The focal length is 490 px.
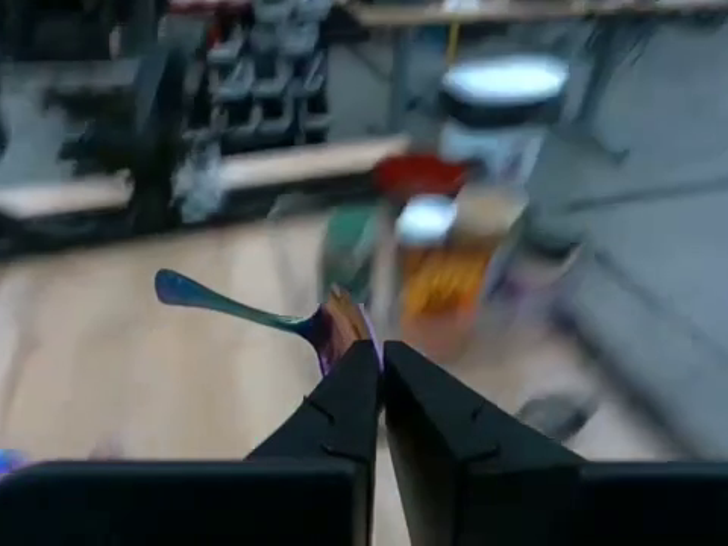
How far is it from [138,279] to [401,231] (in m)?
0.303

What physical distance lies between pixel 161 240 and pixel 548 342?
43.7cm

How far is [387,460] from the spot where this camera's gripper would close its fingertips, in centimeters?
27.9

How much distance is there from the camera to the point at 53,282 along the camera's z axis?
19.80 inches

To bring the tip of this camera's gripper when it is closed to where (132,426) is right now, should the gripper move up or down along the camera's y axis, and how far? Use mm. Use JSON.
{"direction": "down", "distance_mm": 102}

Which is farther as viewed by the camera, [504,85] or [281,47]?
[281,47]

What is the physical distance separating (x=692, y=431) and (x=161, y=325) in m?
0.447

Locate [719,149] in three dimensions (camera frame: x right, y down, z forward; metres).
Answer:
(1.917, -0.668, 2.760)

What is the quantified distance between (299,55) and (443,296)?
1905 mm

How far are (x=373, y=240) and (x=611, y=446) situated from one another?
0.241 m

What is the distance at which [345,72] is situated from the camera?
326.9 centimetres

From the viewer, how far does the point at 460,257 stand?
384mm

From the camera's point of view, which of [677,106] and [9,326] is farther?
[677,106]

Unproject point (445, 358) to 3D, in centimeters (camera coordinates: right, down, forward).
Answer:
(7.0, 7.5, 43.2)

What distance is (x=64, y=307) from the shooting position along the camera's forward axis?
0.475 m

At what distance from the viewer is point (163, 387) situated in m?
0.403

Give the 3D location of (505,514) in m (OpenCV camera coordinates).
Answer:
(0.014, 0.024, 0.048)

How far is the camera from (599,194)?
2.401 metres

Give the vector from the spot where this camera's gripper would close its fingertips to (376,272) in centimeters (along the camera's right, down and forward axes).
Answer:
(0.8, -2.0, 32.7)

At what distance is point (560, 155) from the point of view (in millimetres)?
2716

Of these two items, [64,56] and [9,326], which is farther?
[9,326]

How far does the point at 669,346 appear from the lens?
16.23 inches

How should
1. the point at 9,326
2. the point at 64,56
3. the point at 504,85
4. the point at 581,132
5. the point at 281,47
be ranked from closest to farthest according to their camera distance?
the point at 64,56 → the point at 9,326 → the point at 504,85 → the point at 281,47 → the point at 581,132

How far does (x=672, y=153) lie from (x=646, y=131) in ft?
0.990

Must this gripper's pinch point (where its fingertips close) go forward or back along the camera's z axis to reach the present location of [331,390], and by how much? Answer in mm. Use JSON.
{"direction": "back", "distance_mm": 31}

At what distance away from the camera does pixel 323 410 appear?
0.071 metres

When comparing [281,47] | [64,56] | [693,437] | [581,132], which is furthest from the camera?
[581,132]
